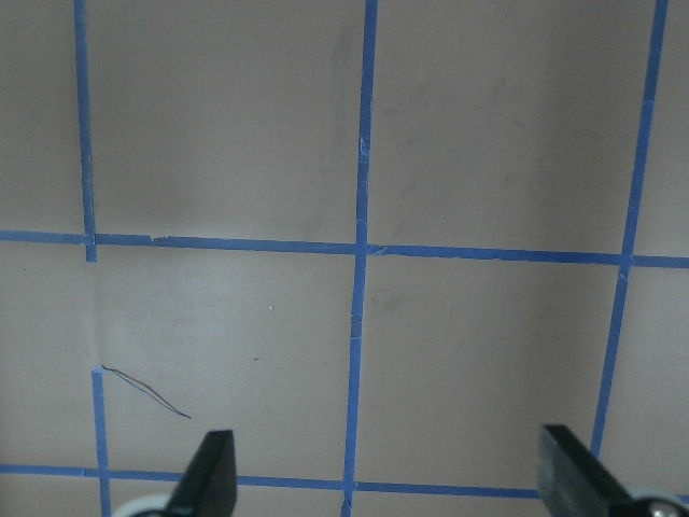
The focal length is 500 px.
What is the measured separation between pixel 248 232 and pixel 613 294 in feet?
1.104

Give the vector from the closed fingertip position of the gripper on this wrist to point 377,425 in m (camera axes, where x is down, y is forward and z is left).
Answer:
(0.105, 0.327, -0.018)

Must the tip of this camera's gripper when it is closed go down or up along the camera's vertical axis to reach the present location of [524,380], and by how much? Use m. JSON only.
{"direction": "down", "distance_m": 0.058}

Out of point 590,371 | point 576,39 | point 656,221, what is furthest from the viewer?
point 590,371

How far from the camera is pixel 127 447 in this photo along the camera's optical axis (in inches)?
19.55

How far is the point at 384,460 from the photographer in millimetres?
495

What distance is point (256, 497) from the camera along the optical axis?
1.659 feet

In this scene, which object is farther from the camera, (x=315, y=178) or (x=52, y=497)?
(x=52, y=497)

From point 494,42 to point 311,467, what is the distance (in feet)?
1.398

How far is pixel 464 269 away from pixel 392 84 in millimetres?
174

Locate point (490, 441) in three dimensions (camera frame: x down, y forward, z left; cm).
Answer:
(17.8, 48.8, -14.0)

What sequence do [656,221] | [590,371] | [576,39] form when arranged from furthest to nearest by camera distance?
[590,371], [656,221], [576,39]

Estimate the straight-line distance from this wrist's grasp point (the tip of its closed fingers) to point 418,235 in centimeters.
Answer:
30.3

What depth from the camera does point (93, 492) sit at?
0.508m

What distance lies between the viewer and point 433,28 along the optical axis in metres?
0.413

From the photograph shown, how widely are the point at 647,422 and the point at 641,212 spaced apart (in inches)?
8.09

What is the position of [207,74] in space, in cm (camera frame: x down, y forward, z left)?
(-15.5, 42.4, 11.8)

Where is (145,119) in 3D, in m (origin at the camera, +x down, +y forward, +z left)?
(-0.120, 0.432, 0.173)

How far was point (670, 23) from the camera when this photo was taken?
1.341 feet

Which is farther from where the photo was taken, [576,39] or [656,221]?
[656,221]

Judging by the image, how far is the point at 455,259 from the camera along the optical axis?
0.452 metres

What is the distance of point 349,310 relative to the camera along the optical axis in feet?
1.522

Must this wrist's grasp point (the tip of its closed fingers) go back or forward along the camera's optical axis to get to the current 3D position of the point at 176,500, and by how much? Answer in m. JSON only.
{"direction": "back", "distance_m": 0.050}

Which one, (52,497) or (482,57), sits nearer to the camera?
(482,57)

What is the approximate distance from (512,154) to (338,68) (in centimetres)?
16.6

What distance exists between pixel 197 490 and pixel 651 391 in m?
0.492

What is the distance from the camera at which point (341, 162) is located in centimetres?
43.6
